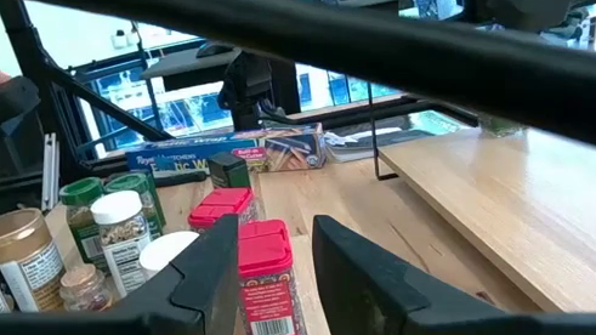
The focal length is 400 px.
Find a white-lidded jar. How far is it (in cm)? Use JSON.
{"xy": [115, 209], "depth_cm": 34.4}
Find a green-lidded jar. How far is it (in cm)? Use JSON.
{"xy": [80, 192], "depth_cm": 40.8}
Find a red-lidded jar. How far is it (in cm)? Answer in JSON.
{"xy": [272, 312], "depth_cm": 28.1}
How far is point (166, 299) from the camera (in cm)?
6.2
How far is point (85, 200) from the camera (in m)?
0.410
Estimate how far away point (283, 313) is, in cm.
28.2
